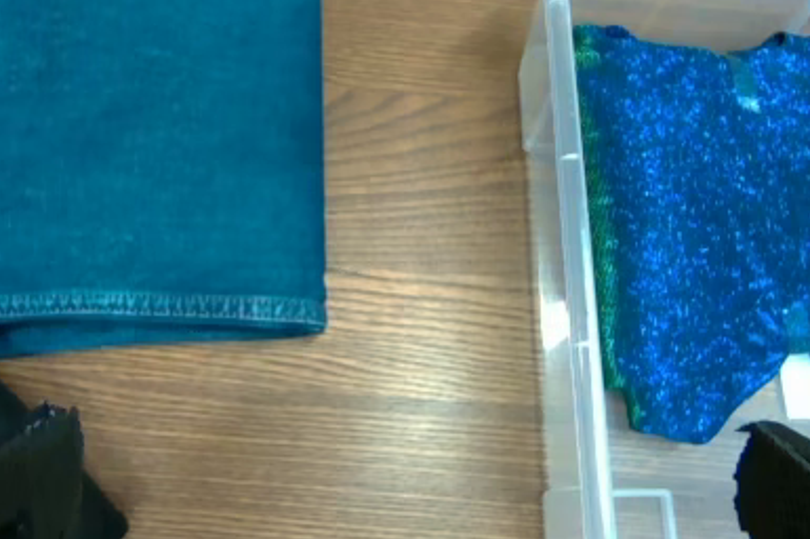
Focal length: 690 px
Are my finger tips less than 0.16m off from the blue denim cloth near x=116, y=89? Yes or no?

No.

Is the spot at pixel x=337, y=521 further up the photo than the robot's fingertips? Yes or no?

No.

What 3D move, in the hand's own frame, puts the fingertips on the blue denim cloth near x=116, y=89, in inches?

Left by 6.2in, down by 1.3in and forward by 11.2in.

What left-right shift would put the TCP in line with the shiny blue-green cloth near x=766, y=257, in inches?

Right by 7.8in.

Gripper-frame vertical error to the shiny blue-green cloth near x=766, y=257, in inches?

Down by 4.7in.

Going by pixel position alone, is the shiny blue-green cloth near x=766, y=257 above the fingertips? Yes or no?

Yes.

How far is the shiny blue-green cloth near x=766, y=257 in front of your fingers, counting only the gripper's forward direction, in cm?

~25.4cm.

